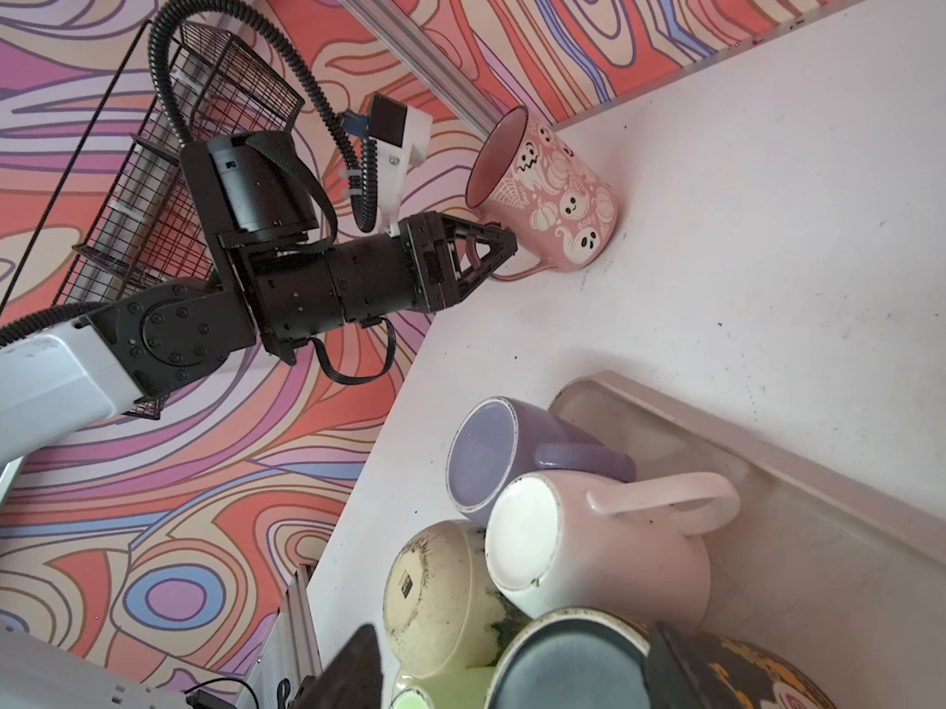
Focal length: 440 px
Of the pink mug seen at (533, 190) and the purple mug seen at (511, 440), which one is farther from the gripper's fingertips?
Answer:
pink mug
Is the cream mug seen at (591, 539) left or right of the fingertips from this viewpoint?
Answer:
right
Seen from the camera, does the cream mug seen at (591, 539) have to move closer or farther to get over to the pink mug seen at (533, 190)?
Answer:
farther
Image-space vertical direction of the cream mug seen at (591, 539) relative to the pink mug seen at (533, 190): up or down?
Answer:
down
